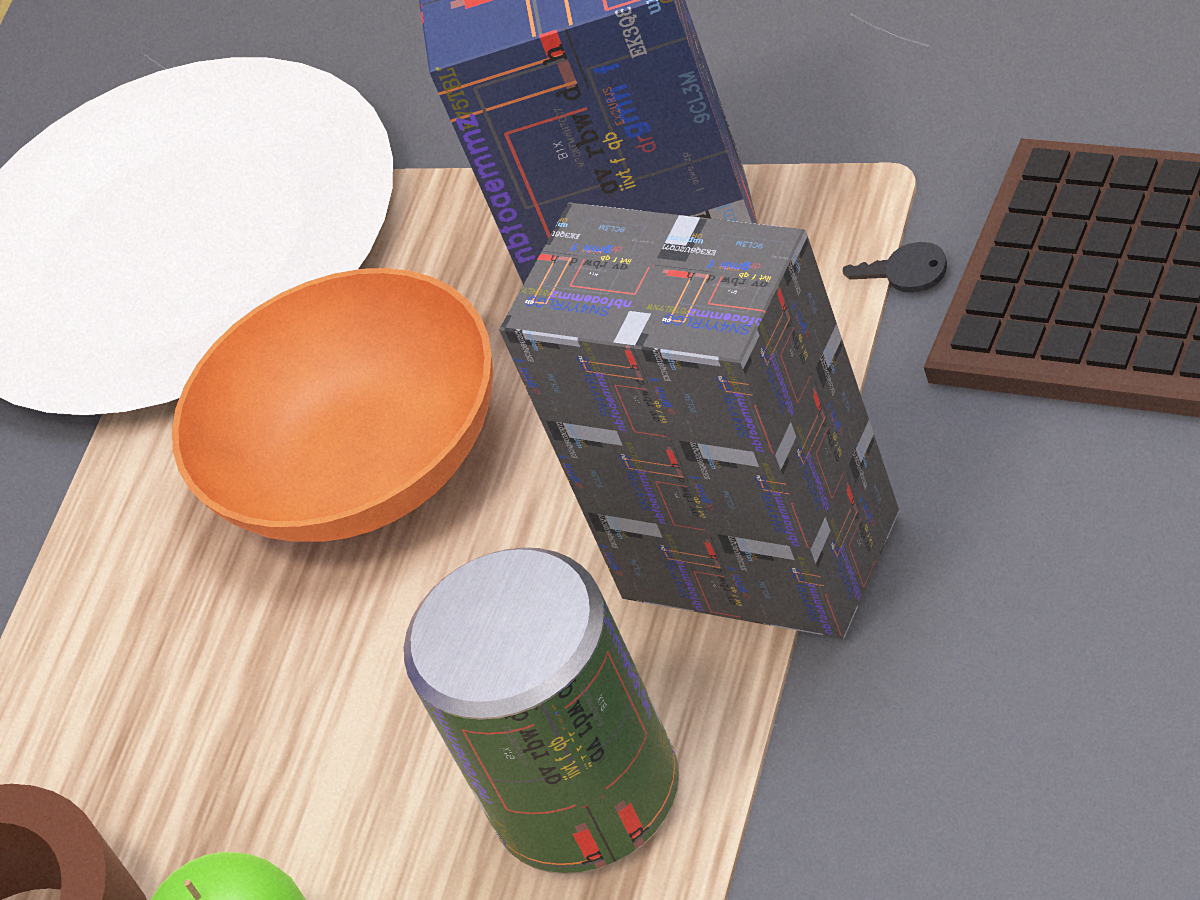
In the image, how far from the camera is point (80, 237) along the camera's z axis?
56.07 inches

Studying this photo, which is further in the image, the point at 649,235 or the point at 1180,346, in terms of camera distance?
the point at 1180,346

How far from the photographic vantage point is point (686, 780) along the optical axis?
3.699ft

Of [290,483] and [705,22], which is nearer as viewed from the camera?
[290,483]

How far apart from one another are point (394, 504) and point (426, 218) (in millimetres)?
205

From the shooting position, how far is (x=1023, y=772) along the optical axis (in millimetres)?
1091

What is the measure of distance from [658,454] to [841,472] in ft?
0.242

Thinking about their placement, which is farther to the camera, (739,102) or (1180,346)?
(739,102)

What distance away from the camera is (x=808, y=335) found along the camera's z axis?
1.079 m

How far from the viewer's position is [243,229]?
1.395 metres

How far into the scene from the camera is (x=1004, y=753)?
1.099 m

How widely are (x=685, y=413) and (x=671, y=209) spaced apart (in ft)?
0.646

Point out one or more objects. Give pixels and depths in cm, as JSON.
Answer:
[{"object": "key", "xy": [905, 267], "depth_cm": 126.0}, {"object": "can", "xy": [543, 709], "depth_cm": 103.7}]

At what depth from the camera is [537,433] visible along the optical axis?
126.4 centimetres

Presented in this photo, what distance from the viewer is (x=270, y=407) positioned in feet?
4.270

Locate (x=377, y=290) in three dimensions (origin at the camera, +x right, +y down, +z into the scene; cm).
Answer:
(-9.6, -6.9, 129.7)

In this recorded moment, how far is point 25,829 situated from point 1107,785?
1.332 ft

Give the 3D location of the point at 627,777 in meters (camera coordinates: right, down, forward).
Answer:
(0.010, 0.118, 1.084)
